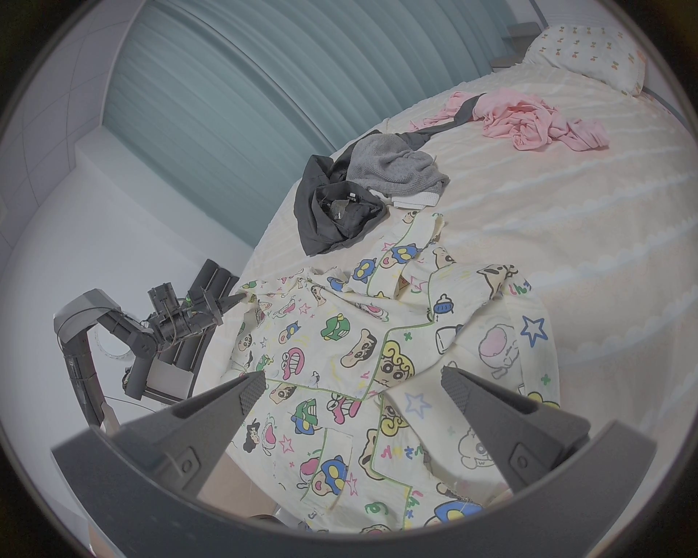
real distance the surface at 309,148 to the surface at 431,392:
164.2 cm.
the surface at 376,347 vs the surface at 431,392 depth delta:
5.6 cm.
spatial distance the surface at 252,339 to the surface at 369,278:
33.0 cm.
